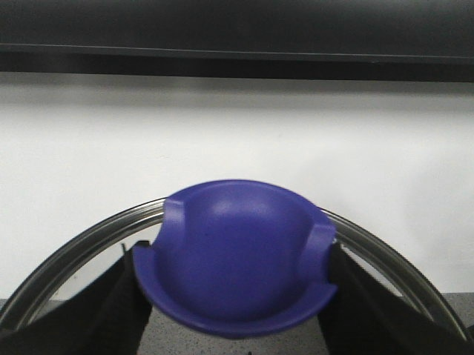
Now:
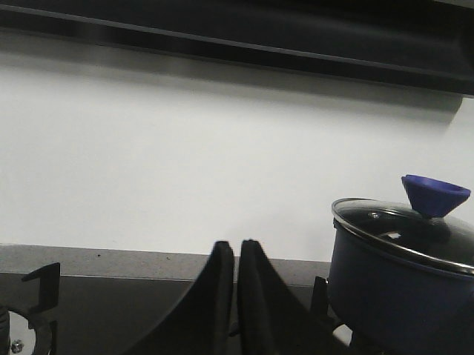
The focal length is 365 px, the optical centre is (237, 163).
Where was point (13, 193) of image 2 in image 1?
[15, 248]
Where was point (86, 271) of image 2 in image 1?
hidden
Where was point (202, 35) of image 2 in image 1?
[224, 48]
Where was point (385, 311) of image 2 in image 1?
out of view
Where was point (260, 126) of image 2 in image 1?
[314, 147]
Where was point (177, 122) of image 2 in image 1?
[200, 152]
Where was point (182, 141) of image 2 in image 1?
[208, 175]
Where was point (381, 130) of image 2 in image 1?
out of view
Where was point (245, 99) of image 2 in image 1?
[291, 113]
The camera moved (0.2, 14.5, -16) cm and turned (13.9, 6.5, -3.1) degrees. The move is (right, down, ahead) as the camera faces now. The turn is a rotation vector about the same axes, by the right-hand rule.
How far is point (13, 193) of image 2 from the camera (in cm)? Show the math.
In image 1: (15, 248)
Lens distortion: small
With the camera's turn undone = (15, 248) rotated by (-13.9, -6.5, 3.1) degrees = (-79, 345)
Disparity in y = 345 - 193 = 152 px
Pixels from centre = 345 - 163 = 182 px
Depth = (focal length * move down - pixels from centre * move ahead) / disparity = (365 * 14.5 - 182 * (-16)) / 152 = (5292.5 - (-2912)) / 152 = 8204.5 / 152 = 54.0 cm
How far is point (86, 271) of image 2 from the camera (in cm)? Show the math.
In image 1: hidden, so can't triangulate
Depth by eye: about 50.6 cm
